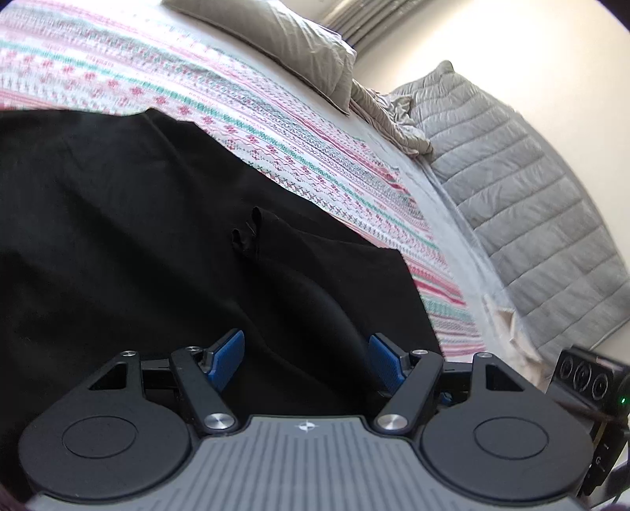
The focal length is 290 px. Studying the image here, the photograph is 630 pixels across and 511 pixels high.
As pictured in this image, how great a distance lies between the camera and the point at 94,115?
0.14 m

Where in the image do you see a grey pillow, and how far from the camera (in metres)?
[295,43], 0.635 metres

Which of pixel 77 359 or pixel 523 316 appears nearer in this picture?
pixel 77 359

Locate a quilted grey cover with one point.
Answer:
(532, 197)

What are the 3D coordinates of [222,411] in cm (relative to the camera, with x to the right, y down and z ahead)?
(-2.1, 3.5, 6.5)

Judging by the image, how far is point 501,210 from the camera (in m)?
1.00

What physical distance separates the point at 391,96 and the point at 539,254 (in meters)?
1.18

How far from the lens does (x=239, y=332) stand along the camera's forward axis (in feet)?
0.44

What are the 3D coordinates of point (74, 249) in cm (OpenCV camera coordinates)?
(-10.0, -0.8, 9.8)

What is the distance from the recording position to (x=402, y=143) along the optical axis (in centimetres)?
118.7

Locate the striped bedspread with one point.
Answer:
(315, 157)

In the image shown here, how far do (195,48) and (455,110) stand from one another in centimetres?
141.6

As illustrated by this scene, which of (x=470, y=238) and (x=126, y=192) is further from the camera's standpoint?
(x=470, y=238)

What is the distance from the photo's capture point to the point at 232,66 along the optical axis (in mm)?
424

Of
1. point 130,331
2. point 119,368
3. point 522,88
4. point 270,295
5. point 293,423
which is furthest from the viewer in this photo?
point 522,88

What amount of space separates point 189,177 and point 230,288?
0.270 feet

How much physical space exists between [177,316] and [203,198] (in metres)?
0.09

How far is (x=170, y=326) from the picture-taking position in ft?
0.42

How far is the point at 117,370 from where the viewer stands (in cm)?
8.2

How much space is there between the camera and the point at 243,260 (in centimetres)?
17.9
